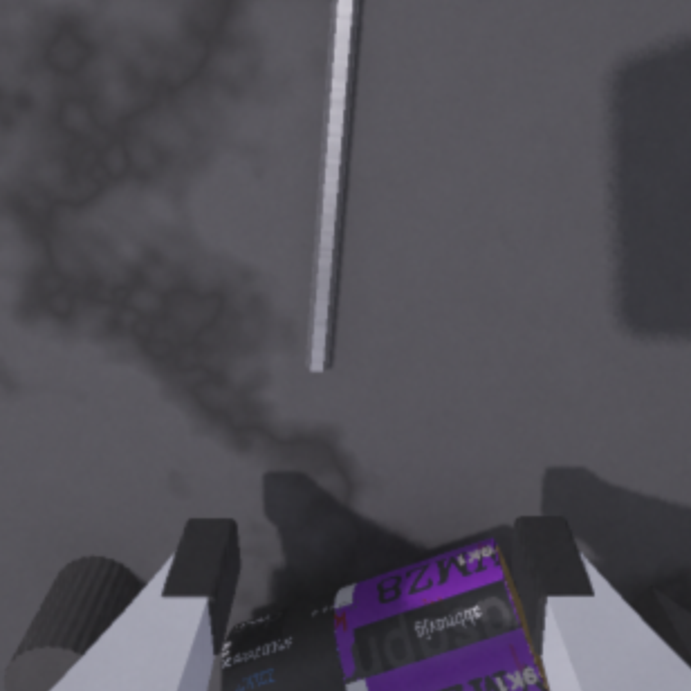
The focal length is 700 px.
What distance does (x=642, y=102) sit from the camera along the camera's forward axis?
12.5 cm

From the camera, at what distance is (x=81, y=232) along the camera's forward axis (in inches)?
5.32

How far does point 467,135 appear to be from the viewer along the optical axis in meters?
0.128

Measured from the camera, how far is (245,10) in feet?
0.391

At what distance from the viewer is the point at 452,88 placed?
0.408 feet

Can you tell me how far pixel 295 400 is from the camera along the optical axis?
0.491 feet

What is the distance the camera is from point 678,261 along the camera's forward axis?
138 millimetres

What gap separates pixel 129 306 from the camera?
0.463 ft

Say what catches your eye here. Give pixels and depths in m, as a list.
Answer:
- hex key (333,106): 0.122 m
- battery (380,669): 0.140 m
- cap (68,627): 0.146 m
